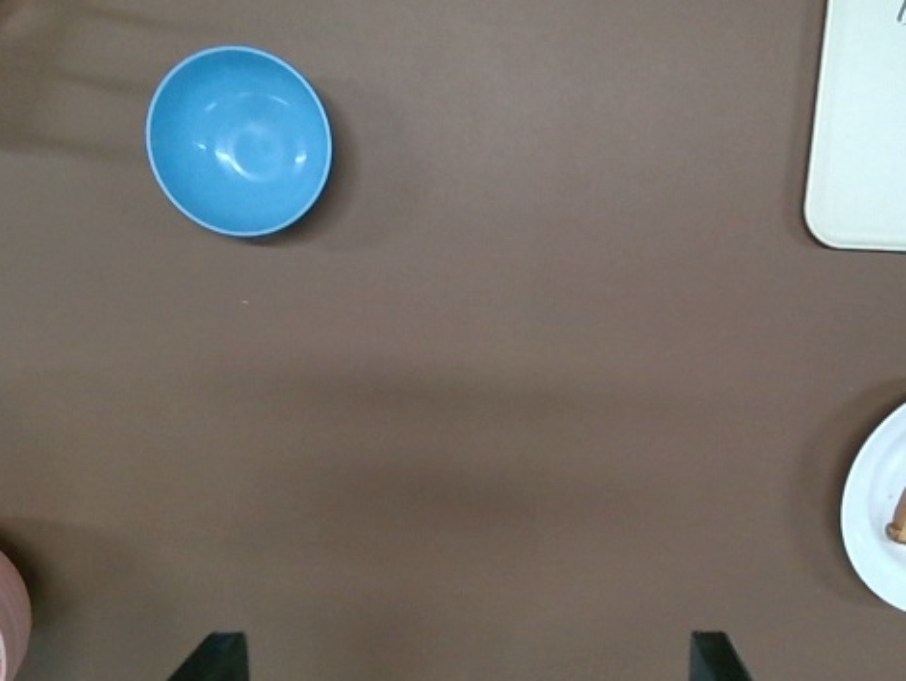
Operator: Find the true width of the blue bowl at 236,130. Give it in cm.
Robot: Approximately 13.3 cm.
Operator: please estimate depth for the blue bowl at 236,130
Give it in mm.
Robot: Around 577 mm.
